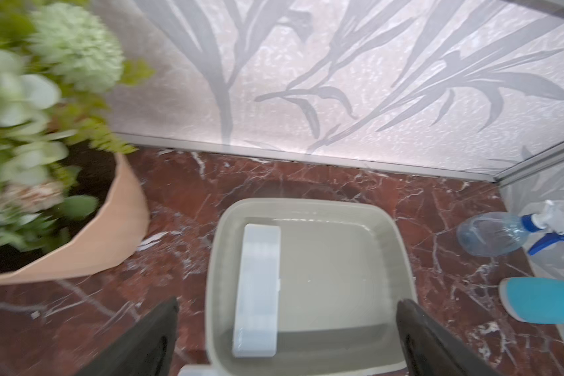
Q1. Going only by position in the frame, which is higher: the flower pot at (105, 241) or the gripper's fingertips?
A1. the flower pot at (105, 241)

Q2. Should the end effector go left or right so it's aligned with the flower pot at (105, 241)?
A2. left

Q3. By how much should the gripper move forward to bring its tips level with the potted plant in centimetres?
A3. 14.8 centimeters

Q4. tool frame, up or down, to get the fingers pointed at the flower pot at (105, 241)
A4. down

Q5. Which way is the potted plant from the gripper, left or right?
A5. left

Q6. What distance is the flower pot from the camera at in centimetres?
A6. 27.2 centimeters

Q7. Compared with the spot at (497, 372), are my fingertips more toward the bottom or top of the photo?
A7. top

